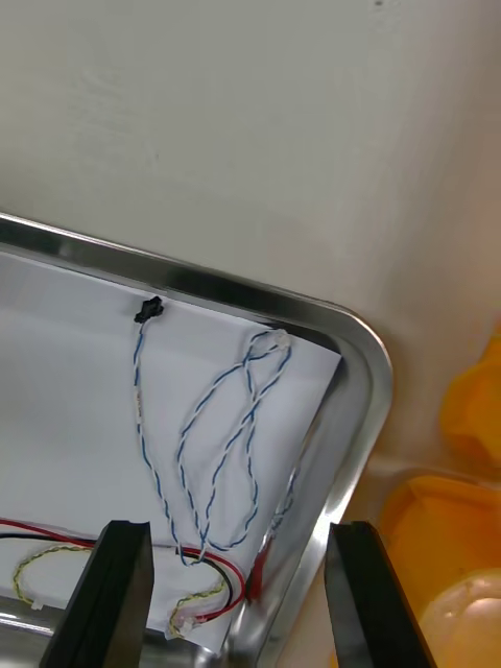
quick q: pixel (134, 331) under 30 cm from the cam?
Yes
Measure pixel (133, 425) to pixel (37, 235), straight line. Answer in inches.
4.0 in
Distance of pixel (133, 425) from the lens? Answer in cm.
20.7 cm
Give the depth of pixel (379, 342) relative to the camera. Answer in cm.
16.3 cm
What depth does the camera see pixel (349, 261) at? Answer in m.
0.184 m
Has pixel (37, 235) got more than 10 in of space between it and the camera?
No
